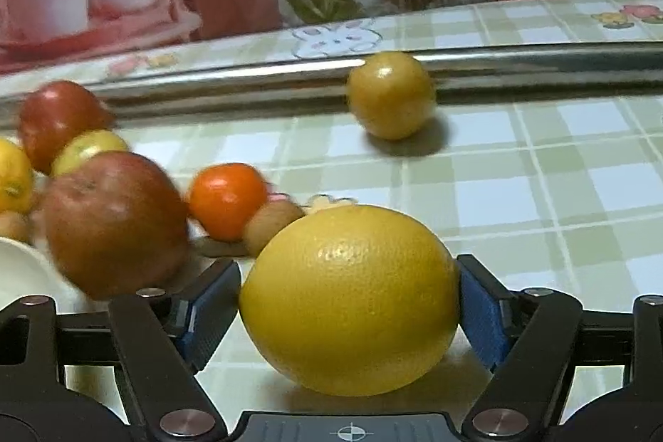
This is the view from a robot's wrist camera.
In image terms, the vertical direction the round tan fruit @ x=391, y=92 must move to reach the red apple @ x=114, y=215 is down.
the depth move for the round tan fruit @ x=391, y=92 to reach the lemon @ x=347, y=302, relative to the camera, is closer
Compared with the lemon, the red apple is, in distance from the camera, farther.
